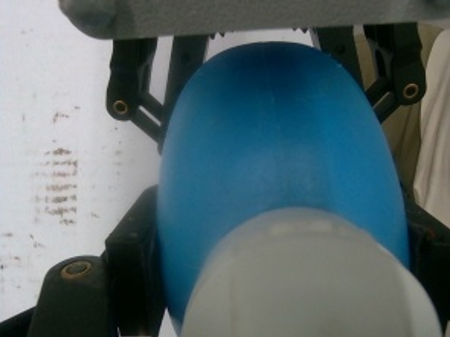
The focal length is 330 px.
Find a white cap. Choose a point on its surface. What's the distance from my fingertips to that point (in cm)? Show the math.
Where the fingertips would meet: at (265, 205), depth ≈ 11.4 cm
White cap: at (307, 299), depth ≈ 5.2 cm
Ahead = object depth − fingertip depth = 5.2 − 11.4 = -6.2 cm
Right of the fingertips ≈ 0.1 cm
Down from the fingertips ≈ 1.1 cm
Distance = √(ahead² + right² + down²) = √((-6.2)² + 0.1² + 1.1²) = 6.3 cm
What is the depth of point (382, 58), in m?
0.108
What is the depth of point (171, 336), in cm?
32.1
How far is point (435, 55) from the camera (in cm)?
39.9
